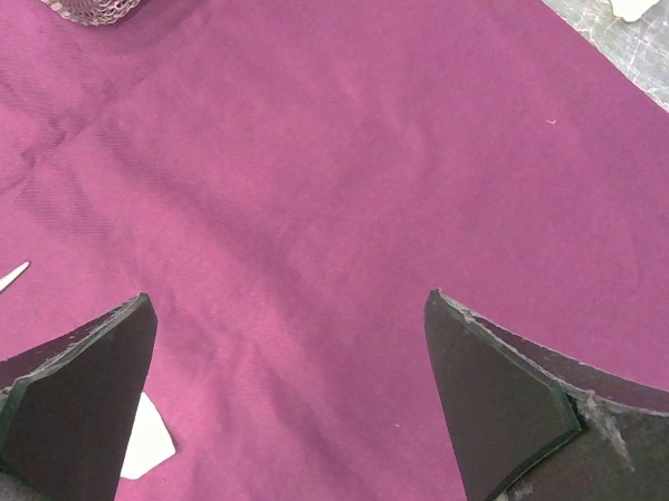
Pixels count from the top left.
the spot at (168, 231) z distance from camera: 28.3 centimetres
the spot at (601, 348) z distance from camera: 30.2 centimetres
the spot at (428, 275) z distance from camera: 29.7 centimetres
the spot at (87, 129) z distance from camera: 28.8 centimetres
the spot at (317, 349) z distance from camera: 28.1 centimetres
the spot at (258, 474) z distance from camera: 26.5 centimetres
